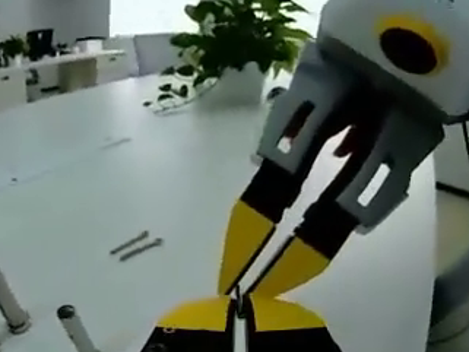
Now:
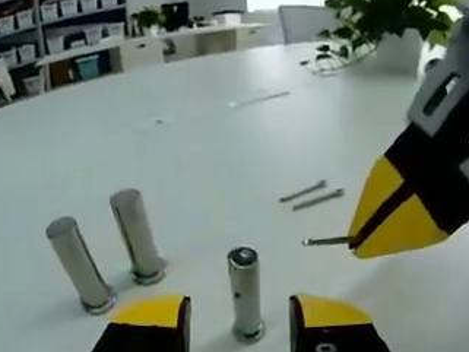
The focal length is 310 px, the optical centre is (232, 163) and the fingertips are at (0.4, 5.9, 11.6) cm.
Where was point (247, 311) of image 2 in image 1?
[83, 347]
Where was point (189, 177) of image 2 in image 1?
[41, 237]
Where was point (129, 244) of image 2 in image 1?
[0, 305]
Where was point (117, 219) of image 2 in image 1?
out of view
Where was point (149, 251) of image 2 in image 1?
[15, 308]
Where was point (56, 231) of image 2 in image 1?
out of view
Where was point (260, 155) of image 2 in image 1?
[98, 210]
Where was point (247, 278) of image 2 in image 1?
[72, 326]
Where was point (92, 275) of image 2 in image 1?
out of view
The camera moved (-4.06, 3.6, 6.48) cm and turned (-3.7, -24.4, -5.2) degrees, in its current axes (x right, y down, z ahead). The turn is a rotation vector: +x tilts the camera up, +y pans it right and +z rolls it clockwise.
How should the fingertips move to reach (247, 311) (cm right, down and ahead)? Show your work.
Same point in image 1: (83, 347)
Lens distortion: too large to triangulate
Depth ≈ 13.9 cm
Right of the camera ≈ 0.7 cm
Down from the camera ≈ 7.2 cm
Offset = (right, down, depth) - fingertips = (0.7, 7.2, 13.9) - (0.4, 5.9, 11.6) = (0.3, 1.3, 2.3) cm
Between the fingers? no
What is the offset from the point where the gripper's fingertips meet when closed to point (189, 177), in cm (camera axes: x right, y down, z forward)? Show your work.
Same point in image 1: (41, 237)
Lens distortion: too large to triangulate
Depth ≈ 31.9 cm
Right of the camera = (x - centre x) × depth / focal length = (189 - 232) × 31.9 / 310 = -4.4 cm
Down from the camera = (y - centre y) × depth / focal length = (177 - 163) × 31.9 / 310 = 1.4 cm
Offset = (right, down, depth) - fingertips = (-4.4, 1.4, 31.9) - (0.4, 5.9, 11.6) = (-4.8, -4.5, 20.3) cm
Between the fingers? no
